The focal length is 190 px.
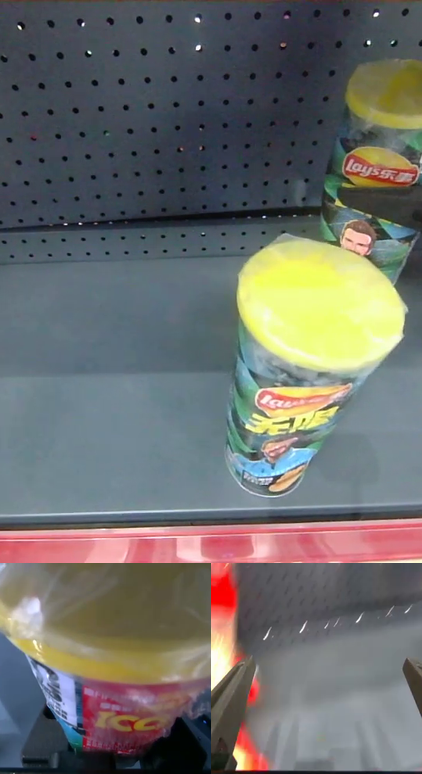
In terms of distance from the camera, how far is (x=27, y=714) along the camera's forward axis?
0.849 ft

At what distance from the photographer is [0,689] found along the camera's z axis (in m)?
0.268

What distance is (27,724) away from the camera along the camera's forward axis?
250 millimetres

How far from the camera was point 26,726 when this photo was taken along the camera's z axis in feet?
0.816

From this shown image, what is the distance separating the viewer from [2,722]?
0.243m

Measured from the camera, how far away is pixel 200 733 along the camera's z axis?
259 millimetres

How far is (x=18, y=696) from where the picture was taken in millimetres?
269

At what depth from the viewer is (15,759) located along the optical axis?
224 millimetres

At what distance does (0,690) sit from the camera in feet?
0.877
